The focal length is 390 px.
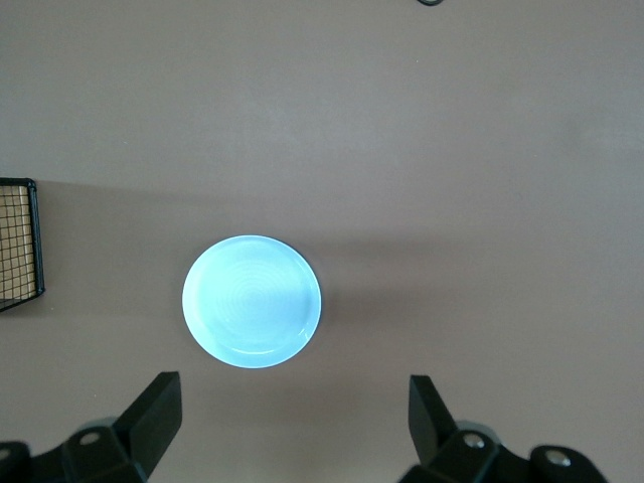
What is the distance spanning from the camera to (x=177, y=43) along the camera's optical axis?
48.6 cm

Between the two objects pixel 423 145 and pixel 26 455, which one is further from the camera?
pixel 423 145

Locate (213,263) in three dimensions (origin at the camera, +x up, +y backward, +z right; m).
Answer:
(-0.027, -0.529, -0.150)

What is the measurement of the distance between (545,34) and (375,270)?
0.373 metres

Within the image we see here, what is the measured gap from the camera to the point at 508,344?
0.556m

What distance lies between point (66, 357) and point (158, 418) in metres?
0.533

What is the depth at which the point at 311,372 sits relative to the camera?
0.559m

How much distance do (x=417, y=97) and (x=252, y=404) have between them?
19.03 inches

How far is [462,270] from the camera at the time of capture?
538 mm

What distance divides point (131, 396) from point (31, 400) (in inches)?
5.64

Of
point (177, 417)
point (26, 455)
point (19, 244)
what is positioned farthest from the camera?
point (19, 244)

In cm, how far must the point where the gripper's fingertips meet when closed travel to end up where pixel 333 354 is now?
40.4

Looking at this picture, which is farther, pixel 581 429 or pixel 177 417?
pixel 581 429

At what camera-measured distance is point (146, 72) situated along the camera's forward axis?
49.1 centimetres

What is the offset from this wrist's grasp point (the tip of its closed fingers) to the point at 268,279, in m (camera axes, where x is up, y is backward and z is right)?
(0.010, -0.371, -0.066)

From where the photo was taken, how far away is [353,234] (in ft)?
1.733

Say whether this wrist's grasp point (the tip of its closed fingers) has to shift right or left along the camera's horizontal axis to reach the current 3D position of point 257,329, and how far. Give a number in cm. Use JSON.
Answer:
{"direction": "left", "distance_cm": 8.4}

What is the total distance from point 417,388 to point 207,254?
0.435 m

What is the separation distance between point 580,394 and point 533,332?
0.412 ft

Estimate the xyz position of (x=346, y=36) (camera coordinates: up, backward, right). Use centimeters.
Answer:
(26.0, -48.8, 2.8)

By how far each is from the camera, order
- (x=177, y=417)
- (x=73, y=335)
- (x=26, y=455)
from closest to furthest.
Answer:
1. (x=26, y=455)
2. (x=177, y=417)
3. (x=73, y=335)

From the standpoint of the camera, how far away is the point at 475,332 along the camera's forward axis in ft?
1.813

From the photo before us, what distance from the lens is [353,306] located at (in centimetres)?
54.4

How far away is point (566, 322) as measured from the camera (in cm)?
55.2

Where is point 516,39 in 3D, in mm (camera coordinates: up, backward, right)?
(260, -492, 245)

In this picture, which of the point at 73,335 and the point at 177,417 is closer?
the point at 177,417

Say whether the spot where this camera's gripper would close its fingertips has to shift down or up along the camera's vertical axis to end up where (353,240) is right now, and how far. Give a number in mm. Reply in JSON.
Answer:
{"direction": "up", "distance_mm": 63}
